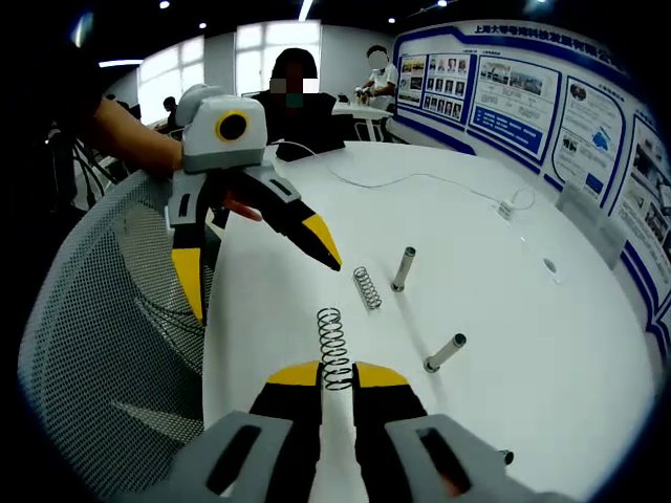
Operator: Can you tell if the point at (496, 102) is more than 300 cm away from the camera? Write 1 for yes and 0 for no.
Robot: 0
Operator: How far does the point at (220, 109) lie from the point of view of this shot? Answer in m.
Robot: 0.120 m
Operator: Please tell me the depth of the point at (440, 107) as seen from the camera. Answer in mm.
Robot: 2464 mm
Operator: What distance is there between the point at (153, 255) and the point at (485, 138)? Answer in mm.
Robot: 2968 mm
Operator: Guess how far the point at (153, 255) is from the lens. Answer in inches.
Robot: 8.4 in
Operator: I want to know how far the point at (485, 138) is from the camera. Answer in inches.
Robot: 74.9 in
